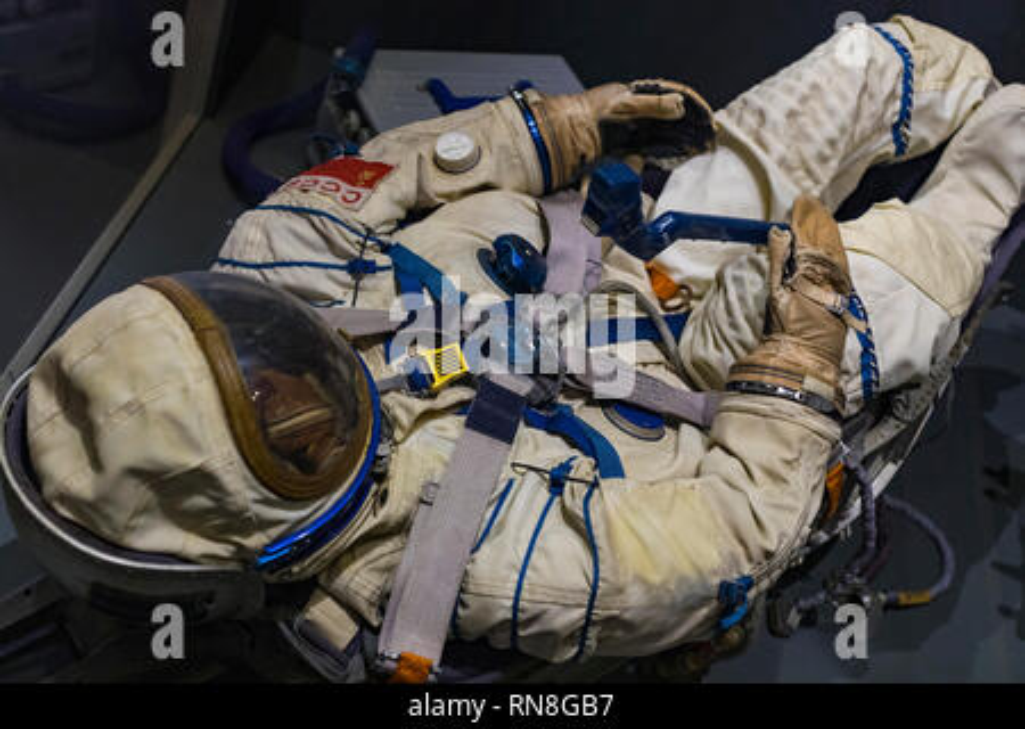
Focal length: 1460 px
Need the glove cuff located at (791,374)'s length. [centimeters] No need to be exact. Based on the photo, the length of the glove cuff located at (791,374) is estimated at 12 cm.
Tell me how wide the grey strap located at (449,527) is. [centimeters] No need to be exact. The grey strap located at (449,527) has a width of 6 cm.
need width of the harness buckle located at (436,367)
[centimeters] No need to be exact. Edge to edge, the harness buckle located at (436,367) spans 4 cm.
